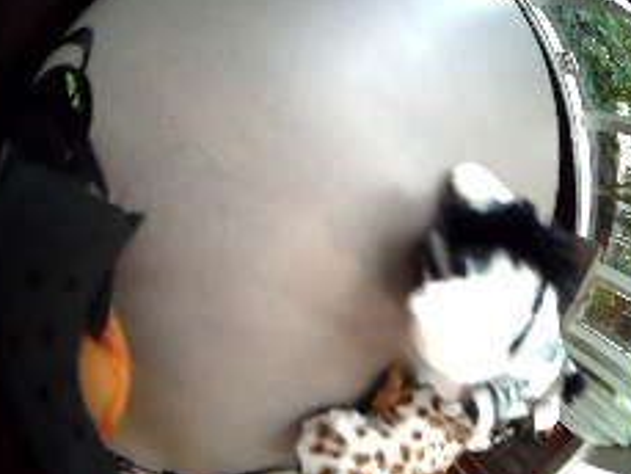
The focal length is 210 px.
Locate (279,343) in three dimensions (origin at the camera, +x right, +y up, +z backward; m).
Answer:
(-0.023, -0.062, -0.115)

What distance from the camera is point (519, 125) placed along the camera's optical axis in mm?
113

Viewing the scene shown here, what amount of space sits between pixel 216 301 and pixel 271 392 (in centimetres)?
7.7

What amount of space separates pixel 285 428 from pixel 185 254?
0.512 feet

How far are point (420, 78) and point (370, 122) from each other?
4.8 cm

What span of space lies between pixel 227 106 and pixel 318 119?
44 mm

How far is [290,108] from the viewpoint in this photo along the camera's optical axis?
9.2 cm

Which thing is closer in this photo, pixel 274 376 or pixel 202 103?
pixel 202 103

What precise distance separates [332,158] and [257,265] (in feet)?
0.209

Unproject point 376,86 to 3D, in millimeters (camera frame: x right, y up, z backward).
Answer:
(28, 81, -94)

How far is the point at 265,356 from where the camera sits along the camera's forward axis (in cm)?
11.6

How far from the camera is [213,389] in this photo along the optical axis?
0.382 feet

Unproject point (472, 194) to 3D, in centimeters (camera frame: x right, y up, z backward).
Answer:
(10.0, 3.1, -11.0)

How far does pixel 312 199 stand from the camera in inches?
4.00

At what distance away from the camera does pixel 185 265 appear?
0.099 m

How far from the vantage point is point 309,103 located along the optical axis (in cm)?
9.2

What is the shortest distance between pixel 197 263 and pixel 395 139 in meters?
0.120

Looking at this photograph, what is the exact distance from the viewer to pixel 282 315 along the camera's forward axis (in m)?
0.112

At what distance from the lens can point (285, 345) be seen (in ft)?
0.381
